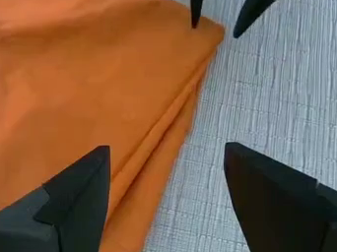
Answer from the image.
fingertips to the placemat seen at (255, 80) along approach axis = 18.7cm.
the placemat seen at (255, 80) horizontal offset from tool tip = 9.6cm right.
